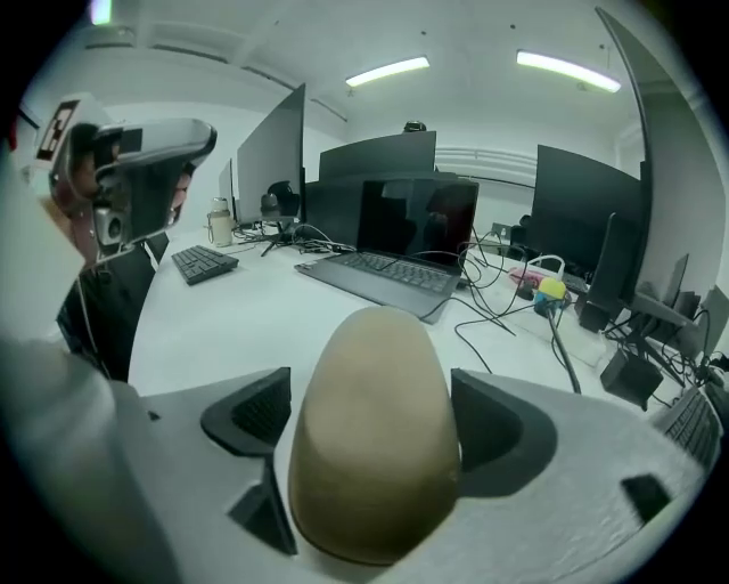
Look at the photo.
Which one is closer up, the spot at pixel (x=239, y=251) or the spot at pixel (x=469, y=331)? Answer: the spot at pixel (x=469, y=331)
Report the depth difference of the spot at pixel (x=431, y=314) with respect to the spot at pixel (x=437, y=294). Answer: -51 millimetres
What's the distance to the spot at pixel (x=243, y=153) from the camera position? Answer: 551 millimetres
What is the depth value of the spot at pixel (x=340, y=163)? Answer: 716 millimetres
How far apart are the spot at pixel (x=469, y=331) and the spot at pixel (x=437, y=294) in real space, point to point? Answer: 92 millimetres
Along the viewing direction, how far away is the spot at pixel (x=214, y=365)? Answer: 137 millimetres
